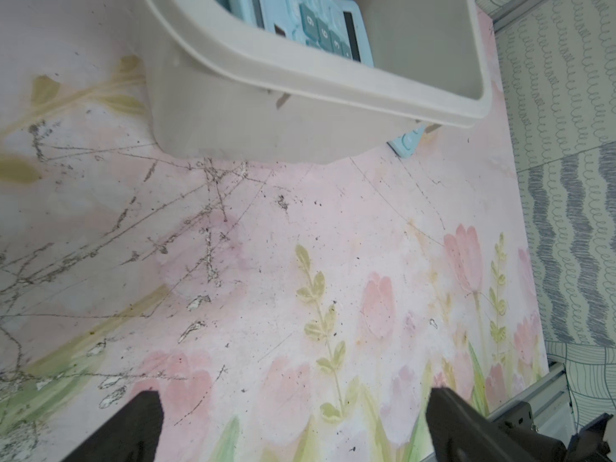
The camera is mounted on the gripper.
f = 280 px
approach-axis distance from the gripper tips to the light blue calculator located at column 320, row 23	170 mm.
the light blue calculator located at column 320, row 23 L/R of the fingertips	Right.
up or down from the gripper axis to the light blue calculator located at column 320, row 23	Up.
